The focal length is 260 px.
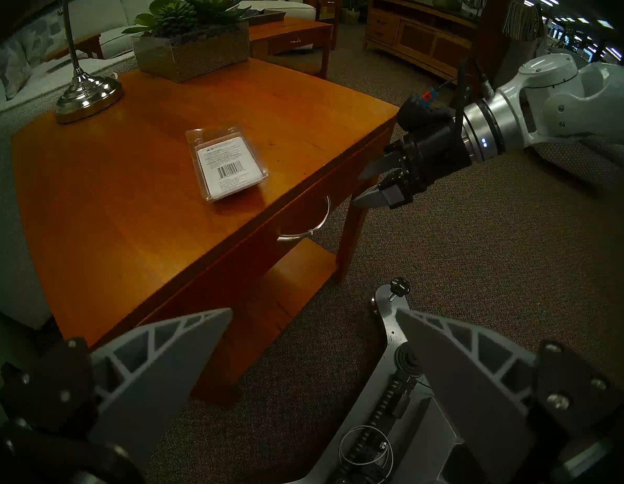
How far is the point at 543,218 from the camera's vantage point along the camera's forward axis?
1.214 metres

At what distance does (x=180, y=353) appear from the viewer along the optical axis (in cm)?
7.7

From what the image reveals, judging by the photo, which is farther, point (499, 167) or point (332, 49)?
point (332, 49)

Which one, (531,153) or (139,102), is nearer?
(139,102)

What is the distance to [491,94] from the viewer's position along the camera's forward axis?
26.7cm

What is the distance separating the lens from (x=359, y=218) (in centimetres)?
64.1

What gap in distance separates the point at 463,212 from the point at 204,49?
48.33 inches

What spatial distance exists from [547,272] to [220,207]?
54.95 inches

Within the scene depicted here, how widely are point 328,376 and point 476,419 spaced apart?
73.8 centimetres

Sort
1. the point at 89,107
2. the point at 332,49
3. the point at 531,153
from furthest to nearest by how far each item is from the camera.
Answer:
the point at 332,49 > the point at 531,153 > the point at 89,107

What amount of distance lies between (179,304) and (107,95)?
1.477 ft

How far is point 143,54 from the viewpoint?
468 millimetres

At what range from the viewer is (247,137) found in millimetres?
343

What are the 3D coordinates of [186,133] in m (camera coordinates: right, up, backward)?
(-0.179, 0.154, -0.343)

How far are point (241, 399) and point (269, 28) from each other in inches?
80.21

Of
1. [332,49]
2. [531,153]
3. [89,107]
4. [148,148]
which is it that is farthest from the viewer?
[332,49]

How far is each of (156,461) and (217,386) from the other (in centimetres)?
34.1

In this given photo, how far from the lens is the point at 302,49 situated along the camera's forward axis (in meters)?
2.504

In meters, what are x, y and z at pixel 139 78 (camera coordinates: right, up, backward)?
(-0.385, 0.365, -0.488)

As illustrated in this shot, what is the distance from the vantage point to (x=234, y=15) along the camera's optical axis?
1.504ft

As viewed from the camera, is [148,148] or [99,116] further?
[99,116]

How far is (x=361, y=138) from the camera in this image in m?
0.365

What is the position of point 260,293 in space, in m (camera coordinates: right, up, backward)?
(-0.151, -0.152, -0.741)
